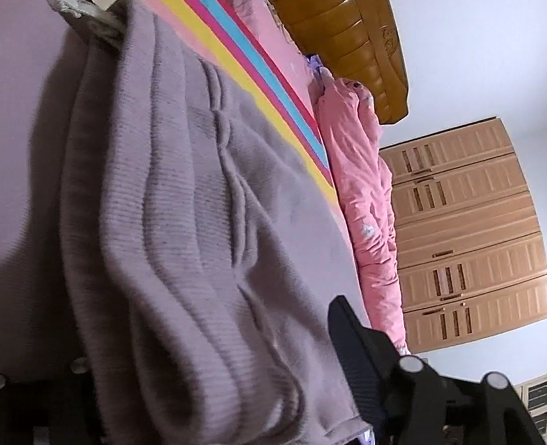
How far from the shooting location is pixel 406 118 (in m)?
2.44

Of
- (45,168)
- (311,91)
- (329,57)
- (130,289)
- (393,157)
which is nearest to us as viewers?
(130,289)

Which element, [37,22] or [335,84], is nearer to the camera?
[37,22]

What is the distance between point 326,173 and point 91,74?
0.57 metres

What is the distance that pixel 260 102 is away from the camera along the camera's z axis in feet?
1.23

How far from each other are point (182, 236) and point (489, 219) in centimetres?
293.0

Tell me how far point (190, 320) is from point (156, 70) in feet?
0.33

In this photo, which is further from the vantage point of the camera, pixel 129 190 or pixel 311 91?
pixel 311 91

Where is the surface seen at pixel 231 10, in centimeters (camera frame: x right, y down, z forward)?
(-5.5, -31.5, 39.1)

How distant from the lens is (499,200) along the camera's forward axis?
7.483 ft

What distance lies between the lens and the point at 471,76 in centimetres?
196.3

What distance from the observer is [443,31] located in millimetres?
1558

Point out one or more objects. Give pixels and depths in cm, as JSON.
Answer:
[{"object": "folded pants", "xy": [167, 215], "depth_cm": 9.3}]

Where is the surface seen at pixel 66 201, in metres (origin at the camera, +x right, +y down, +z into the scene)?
(-0.068, -0.007, 0.088)

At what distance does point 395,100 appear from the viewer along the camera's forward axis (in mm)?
2104

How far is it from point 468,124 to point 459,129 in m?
0.14

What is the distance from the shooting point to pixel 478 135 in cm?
245.7

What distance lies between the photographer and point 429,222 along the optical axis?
2.56 meters
